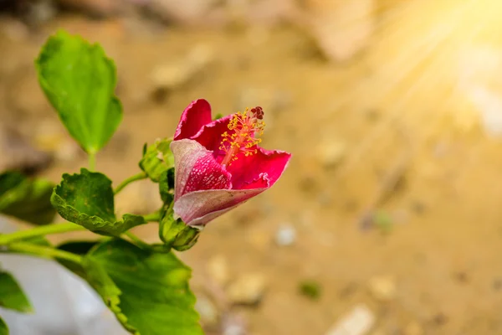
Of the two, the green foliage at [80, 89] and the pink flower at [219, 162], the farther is the green foliage.
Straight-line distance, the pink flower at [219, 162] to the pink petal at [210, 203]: 0.9 in.
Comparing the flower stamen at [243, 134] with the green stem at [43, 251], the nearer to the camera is the flower stamen.
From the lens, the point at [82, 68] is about 17.4 in away.
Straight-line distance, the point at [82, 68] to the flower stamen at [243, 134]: 5.3 in.
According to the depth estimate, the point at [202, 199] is 13.4 in from the camera.
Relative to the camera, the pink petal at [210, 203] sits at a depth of 13.5 in.
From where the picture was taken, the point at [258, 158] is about 14.1 in away.
